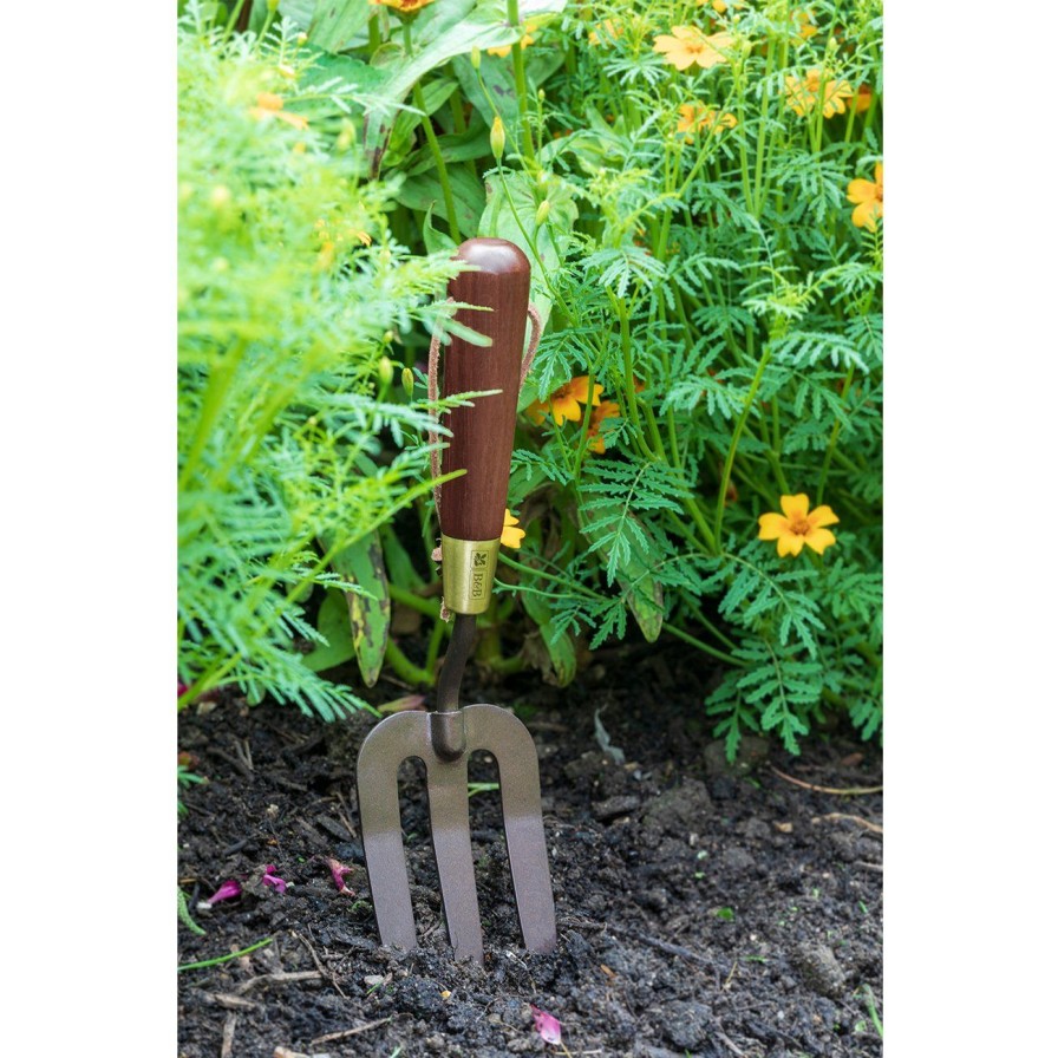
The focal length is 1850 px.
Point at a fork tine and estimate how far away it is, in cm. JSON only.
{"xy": [520, 818], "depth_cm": 76.6}
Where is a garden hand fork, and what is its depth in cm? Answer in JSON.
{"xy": [463, 599], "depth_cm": 72.1}
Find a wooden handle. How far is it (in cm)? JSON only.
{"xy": [483, 373], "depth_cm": 68.6}
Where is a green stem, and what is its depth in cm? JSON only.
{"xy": [737, 437], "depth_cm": 80.7}
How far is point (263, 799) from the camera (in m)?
0.831
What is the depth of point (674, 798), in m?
0.873
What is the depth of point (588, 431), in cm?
82.5
